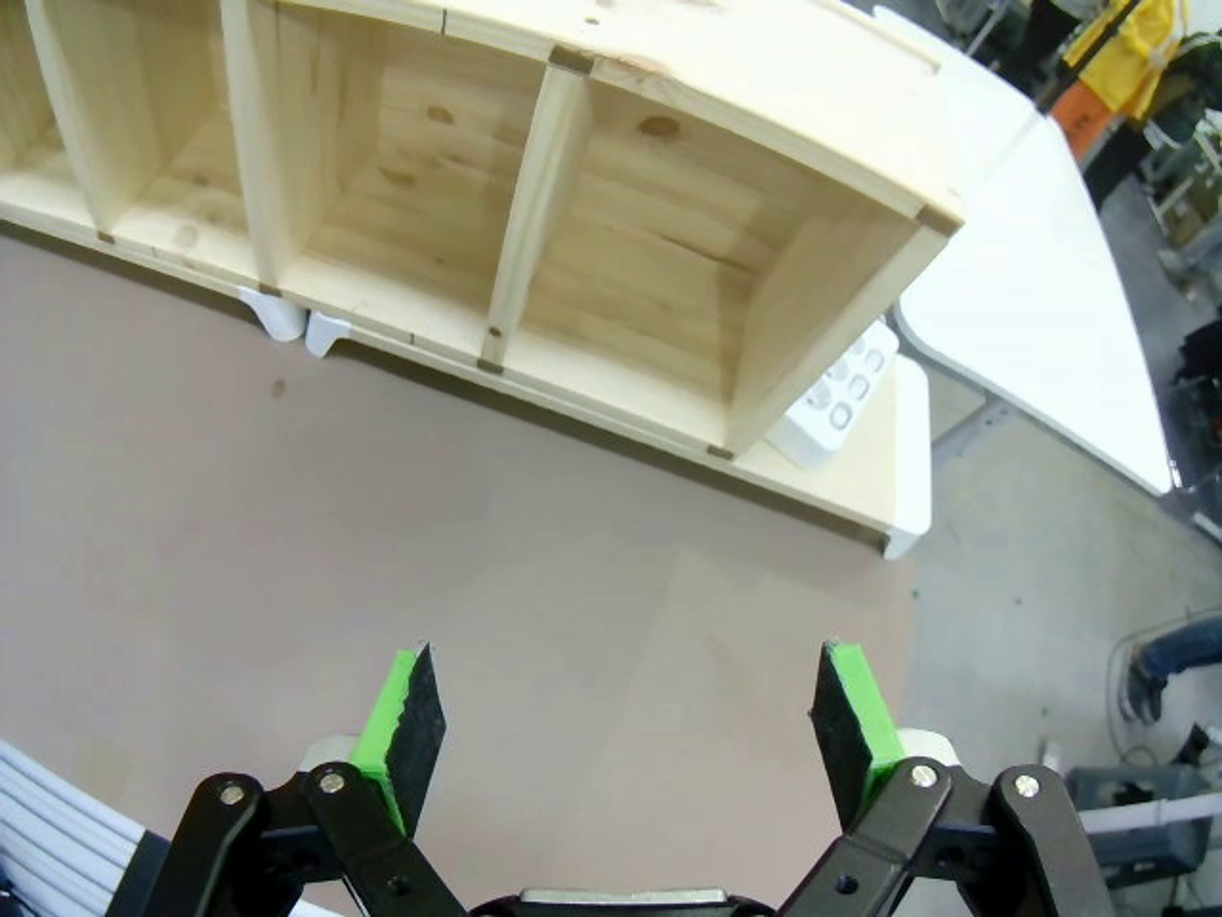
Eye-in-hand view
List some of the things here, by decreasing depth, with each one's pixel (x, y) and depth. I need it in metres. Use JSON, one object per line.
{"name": "white table", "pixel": [1026, 304], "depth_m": 0.918}
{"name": "wooden cubby shelf", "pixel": [655, 222], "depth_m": 0.577}
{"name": "white power strip", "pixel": [816, 426], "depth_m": 0.538}

